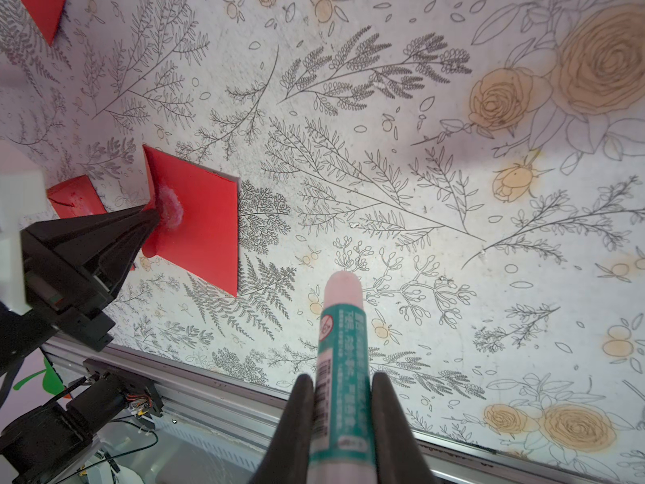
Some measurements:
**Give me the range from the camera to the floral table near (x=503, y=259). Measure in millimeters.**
It's 143mm away.

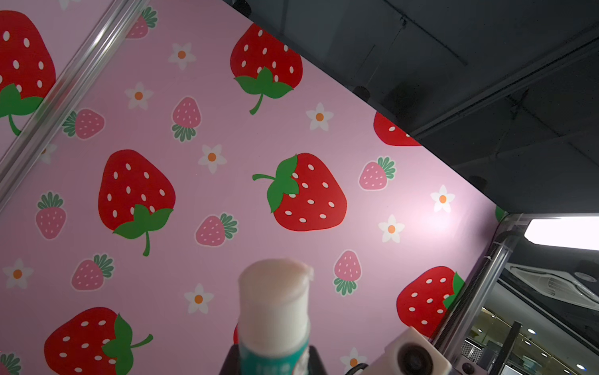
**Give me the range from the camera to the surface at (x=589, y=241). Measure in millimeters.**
It's 499mm away.

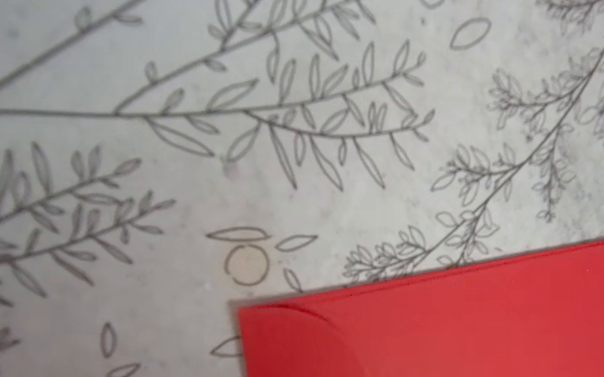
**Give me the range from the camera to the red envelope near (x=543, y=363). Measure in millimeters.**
It's 99mm away.

